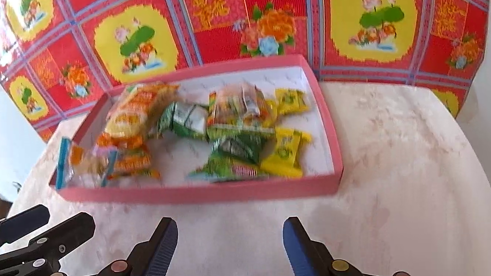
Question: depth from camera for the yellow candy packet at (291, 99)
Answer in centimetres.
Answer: 20.9cm, roughly.

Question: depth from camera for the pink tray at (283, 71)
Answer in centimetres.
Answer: 25.5cm, roughly.

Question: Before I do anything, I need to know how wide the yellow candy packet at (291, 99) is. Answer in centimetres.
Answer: Just about 2.7cm.

